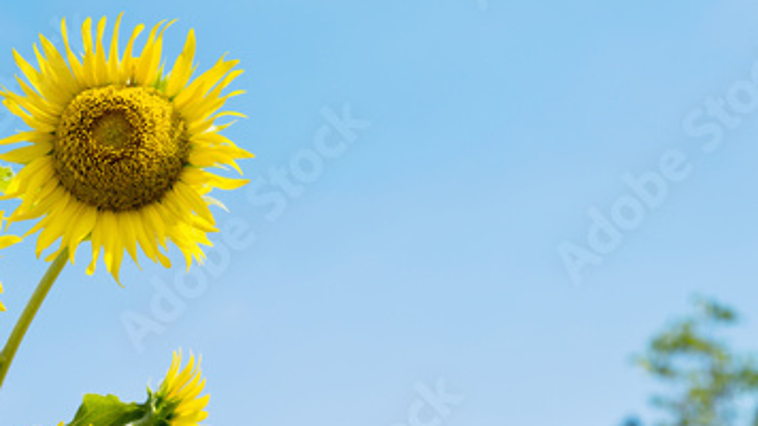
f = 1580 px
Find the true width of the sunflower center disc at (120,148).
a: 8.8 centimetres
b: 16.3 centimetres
a: 8.8 centimetres
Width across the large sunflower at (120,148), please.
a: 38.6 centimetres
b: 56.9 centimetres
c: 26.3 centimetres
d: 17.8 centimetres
d: 17.8 centimetres
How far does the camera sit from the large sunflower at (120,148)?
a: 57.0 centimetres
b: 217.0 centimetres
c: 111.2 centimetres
c: 111.2 centimetres
